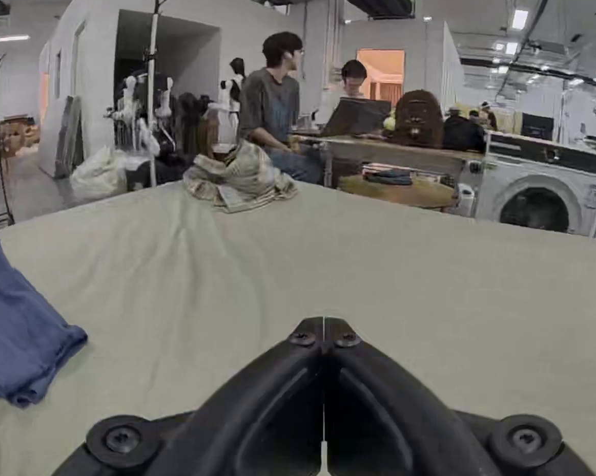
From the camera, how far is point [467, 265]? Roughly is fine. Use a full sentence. From the viewpoint of this photo, point [467, 265] is 54 cm away.
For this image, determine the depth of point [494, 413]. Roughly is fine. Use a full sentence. From where the picture was taken, point [494, 413] is about 23 cm away.
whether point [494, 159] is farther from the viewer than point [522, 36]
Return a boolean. false
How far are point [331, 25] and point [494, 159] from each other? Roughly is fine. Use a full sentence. The straight-line distance between point [331, 25] and point [494, 159] is 575 cm.
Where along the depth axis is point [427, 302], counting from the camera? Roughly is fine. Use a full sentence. The distance between the lens and point [427, 302] is 43 cm.
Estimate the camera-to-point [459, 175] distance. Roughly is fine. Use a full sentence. In this image, the depth of point [459, 175] is roughly 124 cm.
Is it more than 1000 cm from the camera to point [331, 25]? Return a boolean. false
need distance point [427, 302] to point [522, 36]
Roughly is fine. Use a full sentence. The straight-line distance between point [427, 302] and point [522, 36] is 798 cm.
